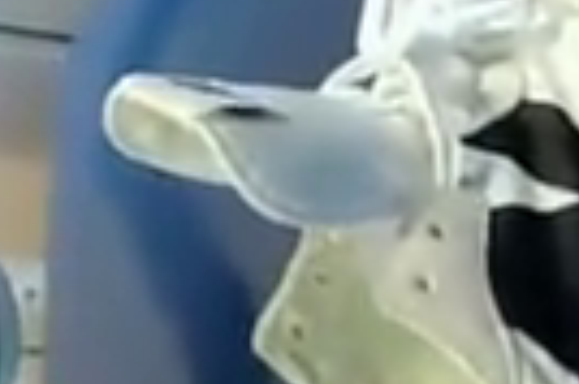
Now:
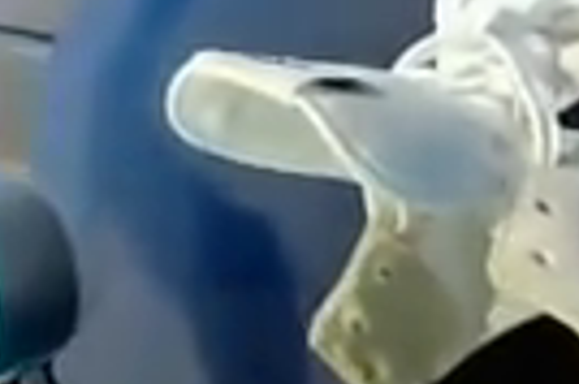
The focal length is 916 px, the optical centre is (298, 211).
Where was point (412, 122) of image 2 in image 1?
[306, 149]
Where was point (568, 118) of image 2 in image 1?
[477, 140]
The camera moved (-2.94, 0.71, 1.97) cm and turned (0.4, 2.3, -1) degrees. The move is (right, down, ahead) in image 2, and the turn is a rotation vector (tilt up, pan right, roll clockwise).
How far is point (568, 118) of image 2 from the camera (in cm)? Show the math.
Match in image 1: (477, 140)
Lens distortion: too large to triangulate
Depth ~ 23.4 cm
